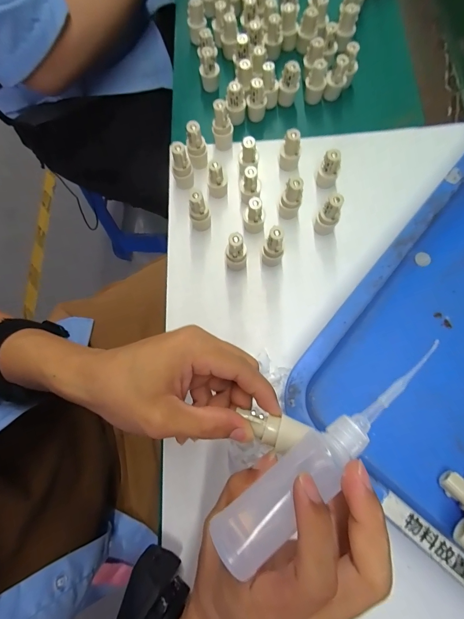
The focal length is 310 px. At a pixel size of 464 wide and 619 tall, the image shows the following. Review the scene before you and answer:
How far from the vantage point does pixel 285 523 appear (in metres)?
0.16

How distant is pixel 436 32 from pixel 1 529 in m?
0.73

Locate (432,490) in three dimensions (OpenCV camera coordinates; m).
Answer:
(0.170, 0.154, 0.260)

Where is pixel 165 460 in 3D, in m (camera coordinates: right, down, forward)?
(-0.063, 0.141, 0.287)

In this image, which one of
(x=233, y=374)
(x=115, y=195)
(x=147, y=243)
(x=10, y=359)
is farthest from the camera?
(x=147, y=243)

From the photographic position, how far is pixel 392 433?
0.912ft

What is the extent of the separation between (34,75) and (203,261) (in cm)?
33.9

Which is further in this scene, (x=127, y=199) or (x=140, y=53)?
(x=127, y=199)

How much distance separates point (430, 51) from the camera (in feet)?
1.27

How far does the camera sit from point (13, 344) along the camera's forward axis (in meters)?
0.23

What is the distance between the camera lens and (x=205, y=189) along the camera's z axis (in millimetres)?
344

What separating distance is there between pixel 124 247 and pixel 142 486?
29.57 inches

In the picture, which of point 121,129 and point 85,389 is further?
point 121,129

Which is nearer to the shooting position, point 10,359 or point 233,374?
point 233,374

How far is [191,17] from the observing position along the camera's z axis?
0.39 metres

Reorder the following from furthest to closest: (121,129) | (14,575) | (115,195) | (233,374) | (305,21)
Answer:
(115,195) > (121,129) > (305,21) > (14,575) > (233,374)

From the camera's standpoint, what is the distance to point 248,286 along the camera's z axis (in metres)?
0.33

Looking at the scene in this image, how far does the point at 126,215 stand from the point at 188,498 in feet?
4.00

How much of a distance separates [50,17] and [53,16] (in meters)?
0.01

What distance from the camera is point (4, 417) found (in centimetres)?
24.4

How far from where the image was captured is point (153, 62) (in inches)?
20.93

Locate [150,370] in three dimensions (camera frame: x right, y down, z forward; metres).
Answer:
(-0.049, 0.037, 0.185)

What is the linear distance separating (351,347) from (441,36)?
1.432ft
